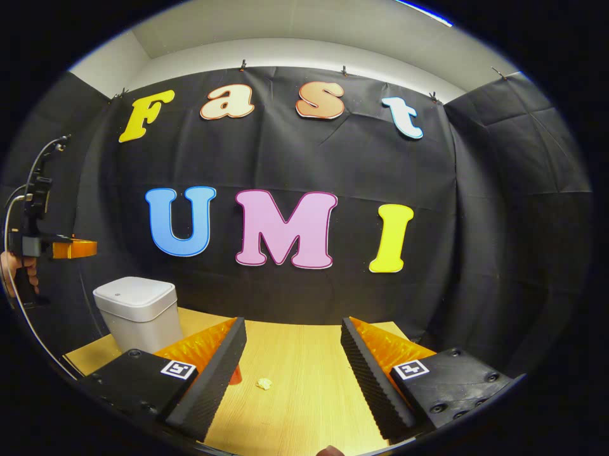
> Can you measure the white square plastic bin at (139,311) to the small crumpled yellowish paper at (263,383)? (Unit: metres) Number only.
0.389
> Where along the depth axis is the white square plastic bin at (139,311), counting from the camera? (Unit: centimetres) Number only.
30.2
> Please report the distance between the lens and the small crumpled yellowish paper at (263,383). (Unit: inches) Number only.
15.4
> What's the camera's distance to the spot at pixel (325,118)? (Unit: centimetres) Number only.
71.2
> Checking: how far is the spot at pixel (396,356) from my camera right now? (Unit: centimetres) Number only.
7.9
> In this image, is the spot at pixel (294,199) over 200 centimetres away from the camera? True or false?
false
